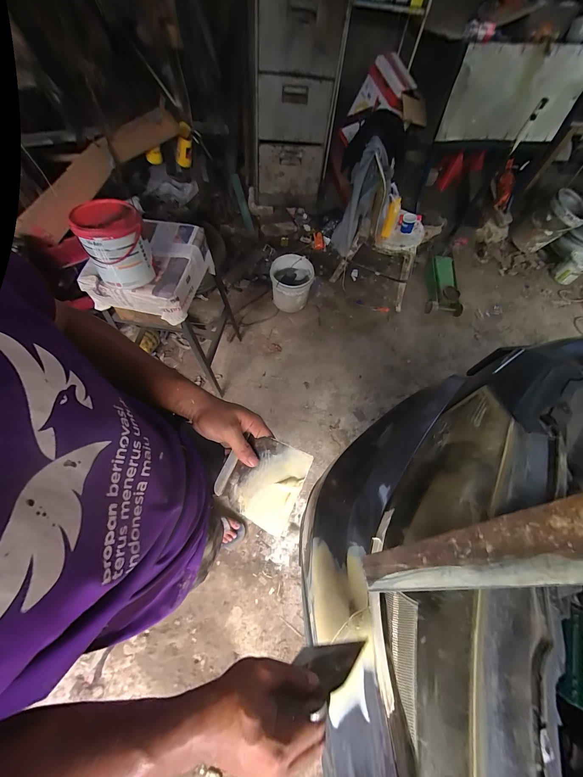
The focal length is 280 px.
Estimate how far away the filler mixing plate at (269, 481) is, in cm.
40.1
